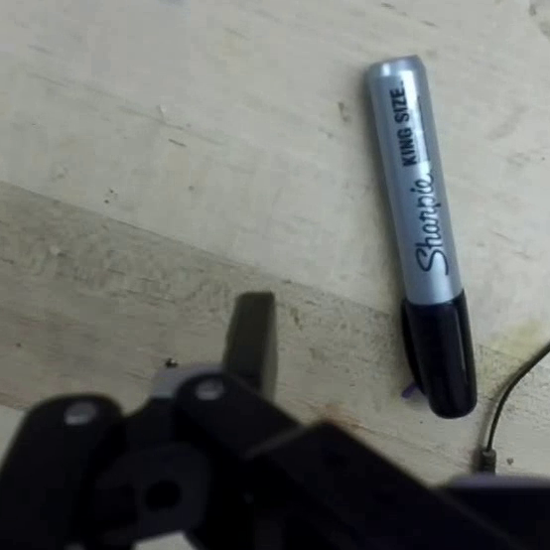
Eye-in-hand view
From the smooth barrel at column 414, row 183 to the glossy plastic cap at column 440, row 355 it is seven centimetres.
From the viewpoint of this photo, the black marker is twenty-six centimetres away.
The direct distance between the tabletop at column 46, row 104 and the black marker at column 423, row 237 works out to fifteen centimetres.
